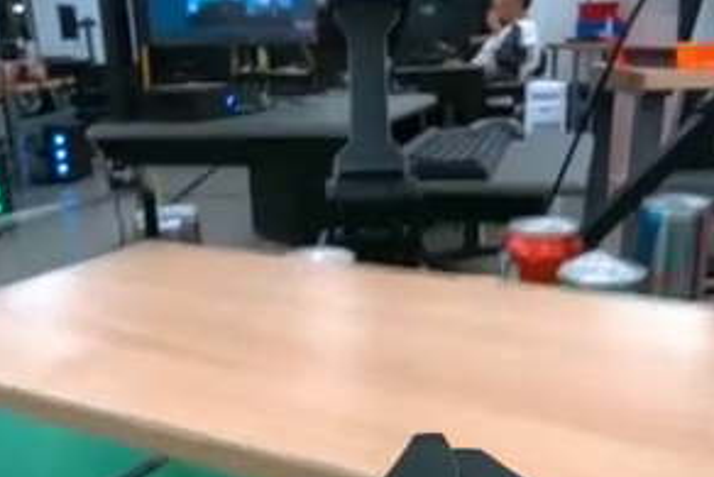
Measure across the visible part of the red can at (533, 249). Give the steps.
Physical span ~ 5.8 cm
Opposite edges: (504, 249), (580, 249)
Span in pixels = 580 - 504 = 76 px
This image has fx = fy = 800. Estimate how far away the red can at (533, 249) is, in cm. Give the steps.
Distance = focal length * physical span / span in pixels = 800 * 5.8 / 76 = 61.1 cm
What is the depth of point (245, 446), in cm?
24.8
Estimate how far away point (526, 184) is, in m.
1.204
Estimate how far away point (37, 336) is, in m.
0.335
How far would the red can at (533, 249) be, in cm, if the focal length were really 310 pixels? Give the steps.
Distance = focal length * physical span / span in pixels = 310 * 5.8 / 76 = 23.7 cm
